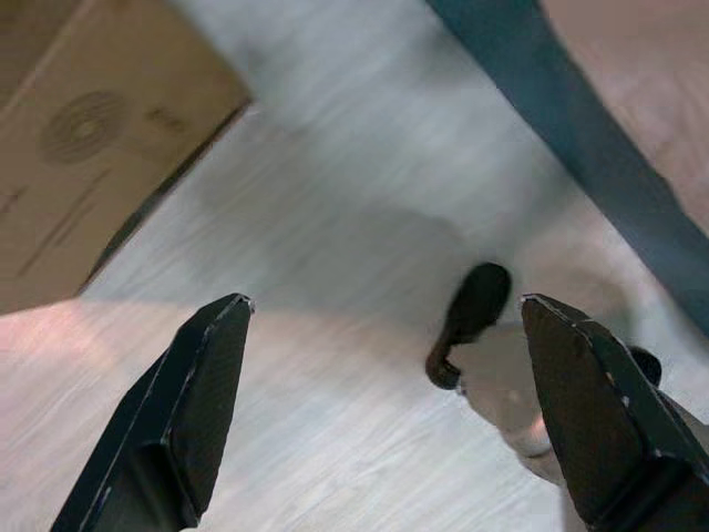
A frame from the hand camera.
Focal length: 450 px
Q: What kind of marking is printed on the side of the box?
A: It has a round, dark printed mark made of rings.
Q: Find the depth of the brown cardboard box at <90, 145>. I need it in millimeters.
A: The camera is 367 millimetres from the brown cardboard box at <90, 145>.
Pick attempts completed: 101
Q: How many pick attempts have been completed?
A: 101 pick attempts have been completed.
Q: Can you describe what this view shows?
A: Two dark gripper fingers reach in from the bottom of the view over a pale, streaky surface. A brown box is at the upper left, and a dark blue-green strip crosses the upper right. Near the right finger there is a pale object with dark parts, one of them shaped like a shoe sole.
Q: Find the distance between the spot at pixel <157, 303> and the camera. I need it in millimeters.
A: The depth is 637 millimetres.
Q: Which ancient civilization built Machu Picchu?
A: The Inca
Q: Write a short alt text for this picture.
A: A robot gripper's two dark fingers open above a pale surface, with a cardboard box off to one side.
